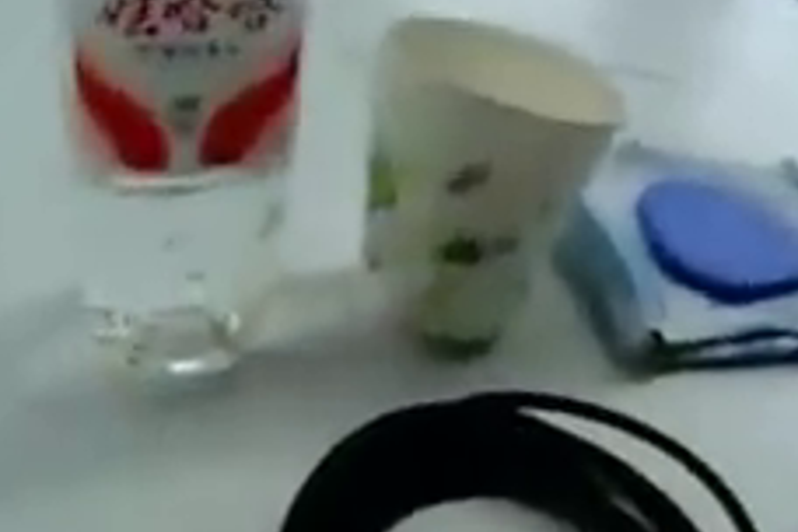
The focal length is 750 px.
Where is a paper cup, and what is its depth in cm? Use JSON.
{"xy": [491, 120], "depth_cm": 16.6}
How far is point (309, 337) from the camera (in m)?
0.216
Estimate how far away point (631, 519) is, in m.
0.164
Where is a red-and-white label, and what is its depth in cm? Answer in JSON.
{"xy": [187, 40], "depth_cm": 13.3}
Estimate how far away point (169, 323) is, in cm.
18.2
